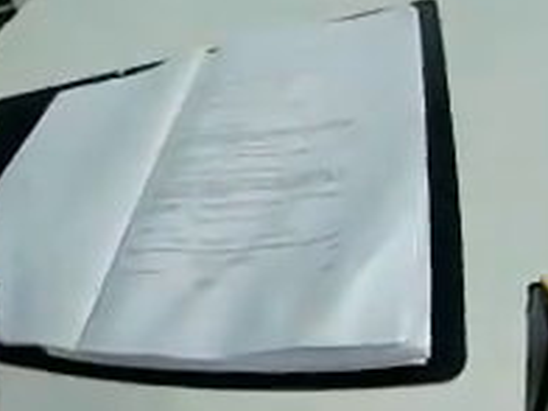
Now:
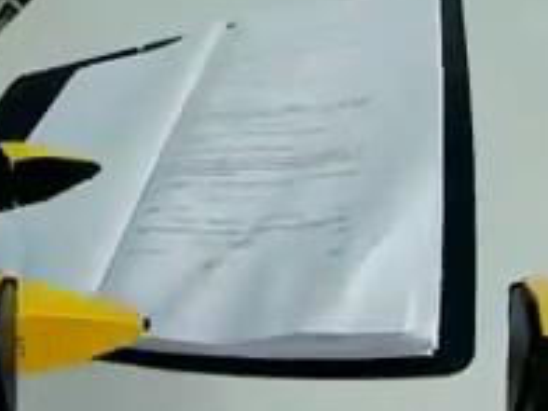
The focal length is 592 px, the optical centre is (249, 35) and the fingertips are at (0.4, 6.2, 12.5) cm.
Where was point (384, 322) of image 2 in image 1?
[379, 334]
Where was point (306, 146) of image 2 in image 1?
[293, 167]
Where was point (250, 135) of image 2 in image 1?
[239, 157]
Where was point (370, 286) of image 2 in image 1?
[363, 300]
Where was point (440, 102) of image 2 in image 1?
[422, 123]
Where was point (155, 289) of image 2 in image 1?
[151, 308]
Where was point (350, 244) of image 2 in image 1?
[342, 260]
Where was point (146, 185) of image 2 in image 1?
[136, 208]
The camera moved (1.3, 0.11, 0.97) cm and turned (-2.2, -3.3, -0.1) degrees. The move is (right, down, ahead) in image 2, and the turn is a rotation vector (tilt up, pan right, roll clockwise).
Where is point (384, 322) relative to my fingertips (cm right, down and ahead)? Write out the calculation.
In image 1: (379, 334)
Lens distortion: large, but it mostly cancels out here
With the camera's turn undone = (379, 334) rotated by (2.2, 3.3, 0.1) degrees = (412, 310)
Parallax in x = 412 - 384 = 28 px
Pixels from centre = 412 - 249 = 163 px
Depth = (focal length * move right - pixels from centre * move ahead) / parallax = (592 * 1.3 - 163 * 0.97) / 28 = (769.6 - 158.11) / 28 = 611.49 / 28 = 21.8 cm
Right of the camera ~ 5.6 cm
Down from the camera ~ 11.8 cm
Offset = (right, down, depth) - fingertips = (5.6, 11.8, 21.8) - (0.4, 6.2, 12.5) = (5.2, 5.6, 9.3) cm
Between the fingers? no
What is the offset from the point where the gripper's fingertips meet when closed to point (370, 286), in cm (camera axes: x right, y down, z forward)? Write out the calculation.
In image 1: (363, 300)
Lens distortion: large, but it mostly cancels out here
With the camera's turn undone = (363, 300) rotated by (2.2, 3.3, 0.1) degrees = (396, 277)
Parallax in x = 396 - 370 = 26 px
Pixels from centre = 396 - 249 = 147 px
Depth = (focal length * move right - pixels from centre * move ahead) / parallax = (592 * 1.3 - 147 * 0.97) / 26 = (769.6 - 142.59) / 26 = 627.01 / 26 = 24.1 cm
Right of the camera ~ 5.3 cm
Down from the camera ~ 11.1 cm
Offset = (right, down, depth) - fingertips = (5.3, 11.1, 24.1) - (0.4, 6.2, 12.5) = (4.9, 4.9, 11.6) cm
Between the fingers? no
